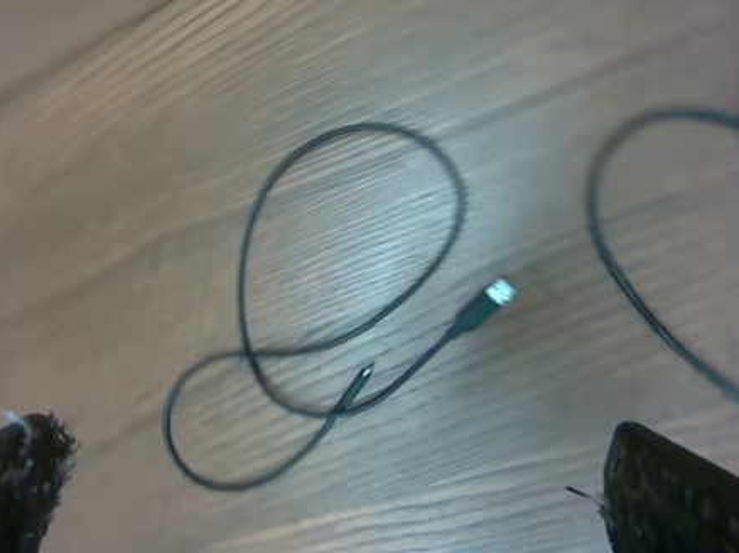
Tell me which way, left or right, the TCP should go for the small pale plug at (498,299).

Should be right.

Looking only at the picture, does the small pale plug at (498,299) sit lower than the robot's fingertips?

No.

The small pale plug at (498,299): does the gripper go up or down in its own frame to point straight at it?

It's down.

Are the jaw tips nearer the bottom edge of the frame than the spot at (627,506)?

No.

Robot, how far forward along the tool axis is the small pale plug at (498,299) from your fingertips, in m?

Around 0.222 m forward.

